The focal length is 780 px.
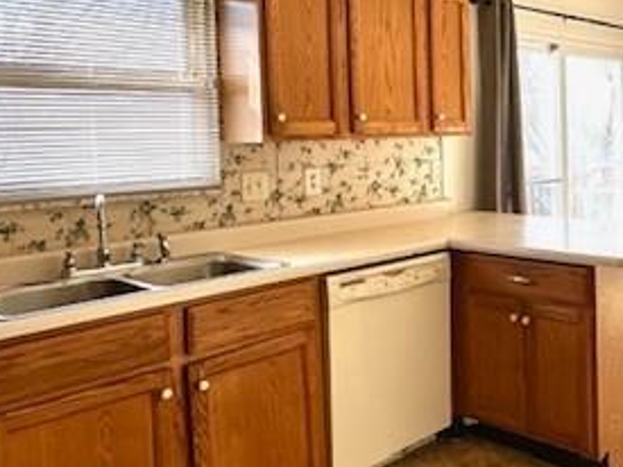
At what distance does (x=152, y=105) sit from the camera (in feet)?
10.0

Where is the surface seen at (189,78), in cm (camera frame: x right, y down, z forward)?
(-45, -59, 315)

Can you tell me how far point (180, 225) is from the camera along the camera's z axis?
3.08 meters

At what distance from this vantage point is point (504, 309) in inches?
119

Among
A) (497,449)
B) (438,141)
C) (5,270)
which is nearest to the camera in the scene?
(5,270)

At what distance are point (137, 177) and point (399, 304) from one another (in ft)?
3.53

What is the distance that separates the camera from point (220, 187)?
3203 millimetres

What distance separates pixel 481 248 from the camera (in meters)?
2.99

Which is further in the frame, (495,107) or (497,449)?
(495,107)

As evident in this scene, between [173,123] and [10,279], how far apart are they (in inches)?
32.6

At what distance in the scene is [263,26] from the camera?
2.96 meters

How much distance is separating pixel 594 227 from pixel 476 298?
647 millimetres

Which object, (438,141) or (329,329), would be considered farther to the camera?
(438,141)

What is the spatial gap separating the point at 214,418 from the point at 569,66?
148 inches

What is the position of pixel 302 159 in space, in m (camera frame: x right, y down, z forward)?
(-0.02, -0.32, 3.46)

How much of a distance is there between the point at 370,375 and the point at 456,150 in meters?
1.74

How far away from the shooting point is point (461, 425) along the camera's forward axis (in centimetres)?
337

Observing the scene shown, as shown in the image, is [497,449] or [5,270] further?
[497,449]

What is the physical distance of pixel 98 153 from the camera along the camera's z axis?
2.92 metres

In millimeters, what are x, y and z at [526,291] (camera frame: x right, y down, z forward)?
(828, 222, 2908)

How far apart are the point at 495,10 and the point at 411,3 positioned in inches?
38.9

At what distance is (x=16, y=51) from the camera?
8.95ft

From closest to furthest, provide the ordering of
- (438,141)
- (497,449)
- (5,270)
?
(5,270)
(497,449)
(438,141)
